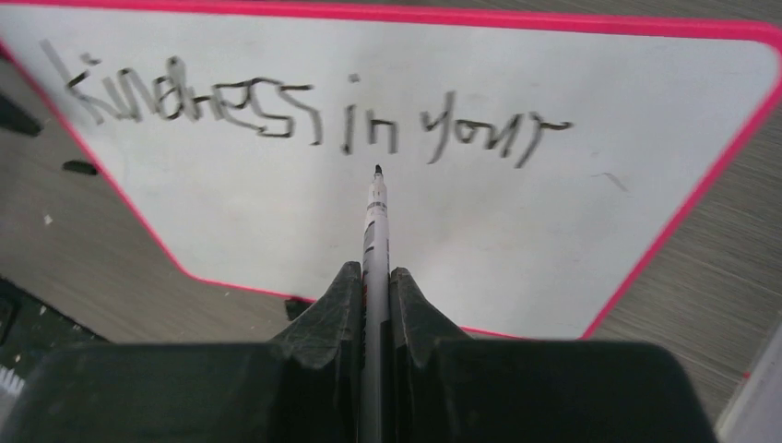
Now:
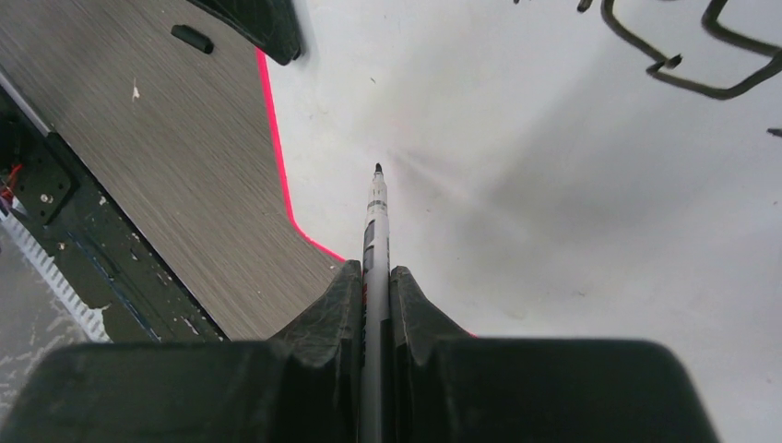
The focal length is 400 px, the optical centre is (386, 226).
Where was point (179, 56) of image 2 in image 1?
[74, 183]
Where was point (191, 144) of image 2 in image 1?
[101, 243]
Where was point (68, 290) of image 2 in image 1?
hidden
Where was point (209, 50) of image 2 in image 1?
[95, 172]
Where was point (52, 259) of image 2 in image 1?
[12, 372]
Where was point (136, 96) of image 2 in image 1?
[49, 222]
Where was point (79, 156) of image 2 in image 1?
[14, 282]
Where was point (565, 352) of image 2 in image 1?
on the gripper
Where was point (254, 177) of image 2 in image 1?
[153, 251]
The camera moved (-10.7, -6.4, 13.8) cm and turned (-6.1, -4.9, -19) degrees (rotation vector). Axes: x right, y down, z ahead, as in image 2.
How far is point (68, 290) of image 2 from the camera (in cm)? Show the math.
Match in image 1: hidden, so can't triangulate
Depth ≈ 43.1 cm
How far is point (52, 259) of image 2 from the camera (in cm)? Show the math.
Match in image 1: (12, 372)
Lens distortion: small
Corrected for the turn = (12, 372) rotated by (6.1, 4.9, 19) degrees = (59, 206)
Disparity in y = 206 − 259 = -53 px
Pixels from centre = 206 − 226 = -20 px
Depth = (focal length × move down − pixels from centre × move ahead) ÷ disparity = (400 × (-6.4) − (-20) × 13.8) ÷ (-53) = (-2560 − (-276)) ÷ (-53) = -2284 ÷ (-53) = 43.1 cm
